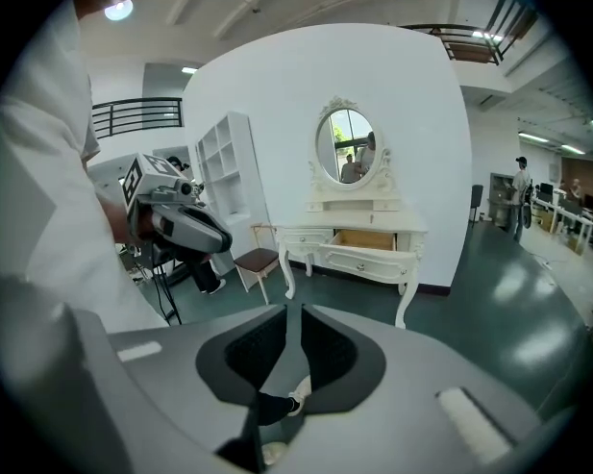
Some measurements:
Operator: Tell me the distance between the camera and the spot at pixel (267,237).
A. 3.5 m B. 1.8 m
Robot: B.
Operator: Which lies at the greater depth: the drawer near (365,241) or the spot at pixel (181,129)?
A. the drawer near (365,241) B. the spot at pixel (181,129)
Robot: B.
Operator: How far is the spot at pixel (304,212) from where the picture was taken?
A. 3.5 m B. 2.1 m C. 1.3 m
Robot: C.
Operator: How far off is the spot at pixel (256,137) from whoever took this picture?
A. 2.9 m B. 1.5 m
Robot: B.
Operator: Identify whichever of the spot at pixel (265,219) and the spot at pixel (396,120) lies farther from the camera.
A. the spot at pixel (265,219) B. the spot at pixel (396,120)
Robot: A.
